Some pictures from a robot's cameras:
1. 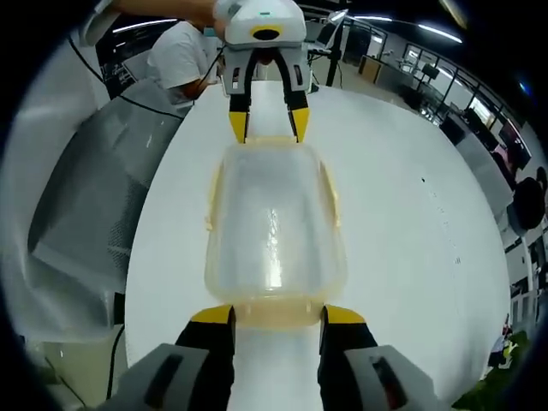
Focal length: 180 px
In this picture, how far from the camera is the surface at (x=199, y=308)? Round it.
Approx. 18 cm.
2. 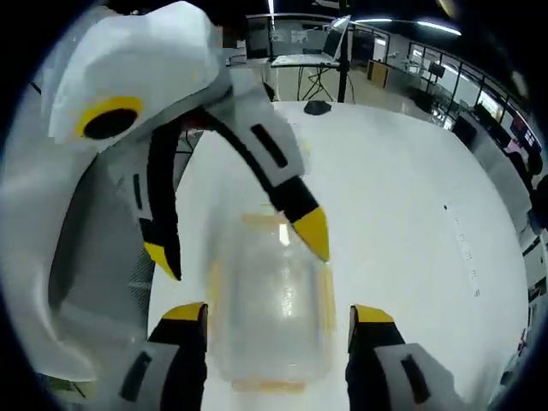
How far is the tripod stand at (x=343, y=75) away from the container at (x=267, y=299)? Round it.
Approx. 96 cm.
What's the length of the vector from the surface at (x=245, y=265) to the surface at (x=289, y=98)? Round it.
Approx. 270 cm.
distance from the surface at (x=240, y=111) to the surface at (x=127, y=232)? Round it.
Approx. 31 cm.
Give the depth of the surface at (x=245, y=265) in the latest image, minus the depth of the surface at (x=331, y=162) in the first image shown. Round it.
-7 cm.
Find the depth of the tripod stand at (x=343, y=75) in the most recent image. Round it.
Approx. 62 cm.
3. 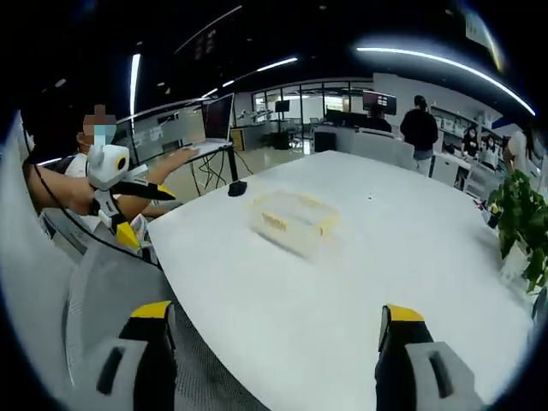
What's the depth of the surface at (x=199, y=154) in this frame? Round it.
Approx. 70 cm.
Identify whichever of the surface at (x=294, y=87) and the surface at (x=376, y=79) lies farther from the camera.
The surface at (x=294, y=87).
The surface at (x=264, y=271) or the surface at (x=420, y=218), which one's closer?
The surface at (x=264, y=271).
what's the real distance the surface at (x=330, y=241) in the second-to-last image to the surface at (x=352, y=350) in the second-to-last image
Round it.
Approx. 19 cm.
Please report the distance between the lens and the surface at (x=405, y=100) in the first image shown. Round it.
Approx. 291 cm.
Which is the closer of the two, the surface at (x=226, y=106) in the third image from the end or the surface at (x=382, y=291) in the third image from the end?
The surface at (x=382, y=291) in the third image from the end.
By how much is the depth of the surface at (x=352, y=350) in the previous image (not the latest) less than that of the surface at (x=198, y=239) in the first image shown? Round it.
16 cm.
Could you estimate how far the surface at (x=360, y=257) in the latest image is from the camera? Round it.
Approx. 33 cm.
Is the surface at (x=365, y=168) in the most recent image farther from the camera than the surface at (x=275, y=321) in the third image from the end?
Yes.
